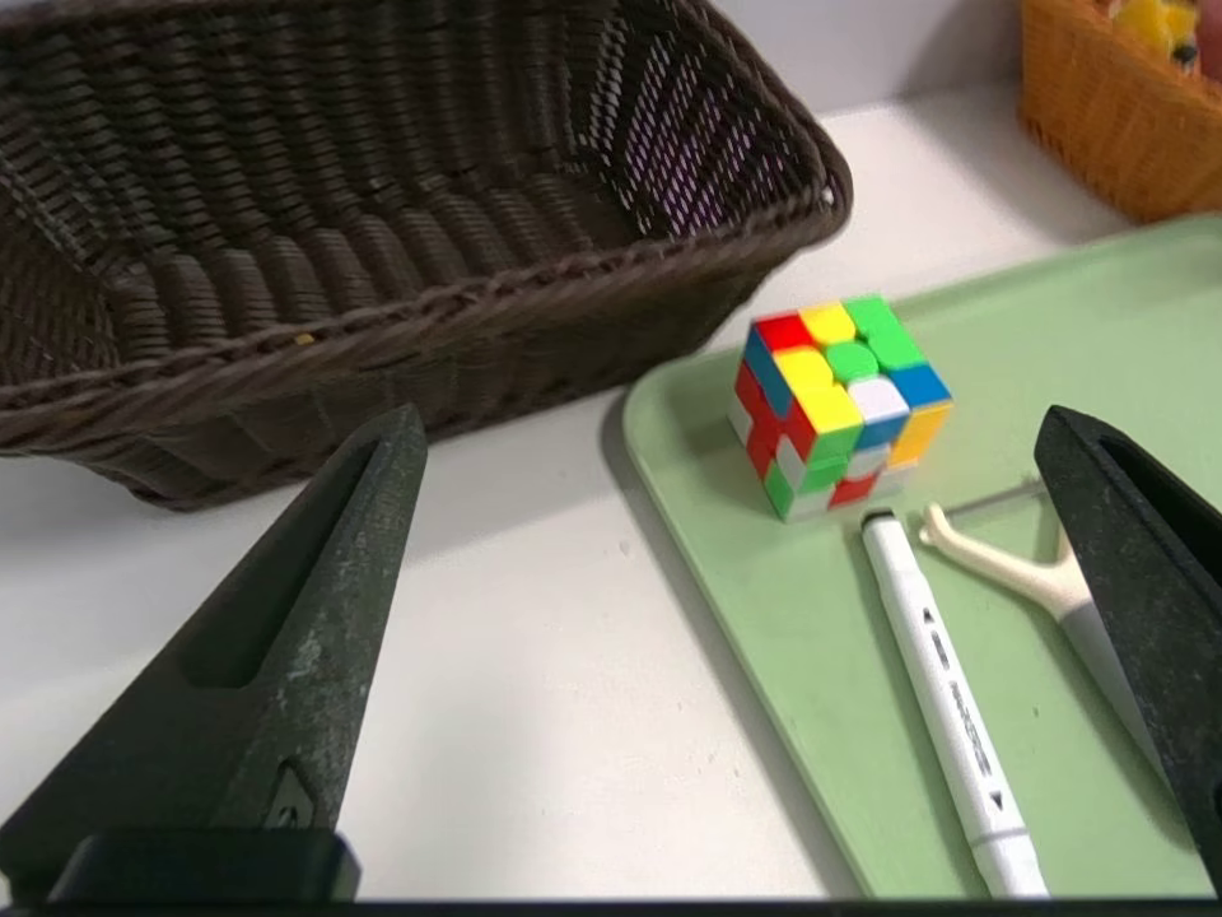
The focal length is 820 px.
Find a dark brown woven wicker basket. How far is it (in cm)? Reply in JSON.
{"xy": [248, 220], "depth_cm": 36.6}
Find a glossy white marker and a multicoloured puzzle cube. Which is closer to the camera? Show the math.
Glossy white marker: pixel (996, 825), depth ≈ 23.8 cm
Multicoloured puzzle cube: pixel (843, 403), depth ≈ 27.8 cm
Compare the depths: 23.8 < 27.8
Answer: glossy white marker
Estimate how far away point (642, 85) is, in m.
0.376
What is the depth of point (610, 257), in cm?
25.3
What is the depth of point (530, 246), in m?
0.382
